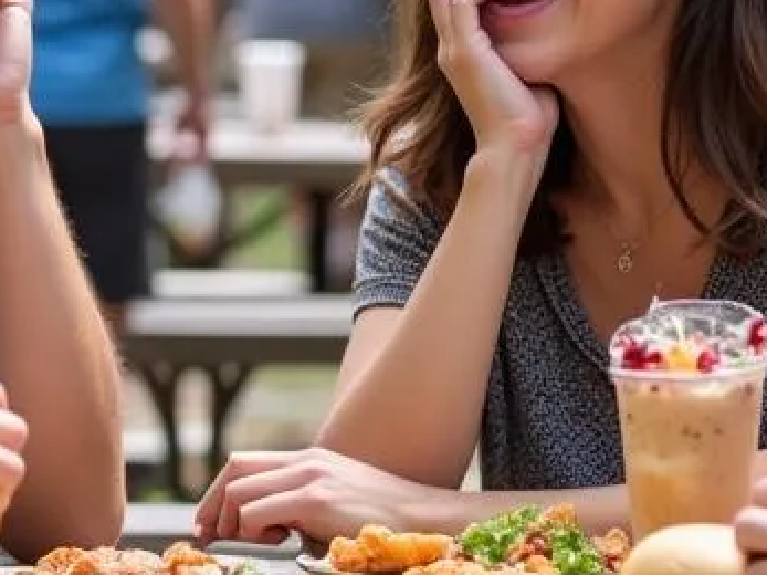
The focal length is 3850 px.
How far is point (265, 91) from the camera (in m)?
9.945
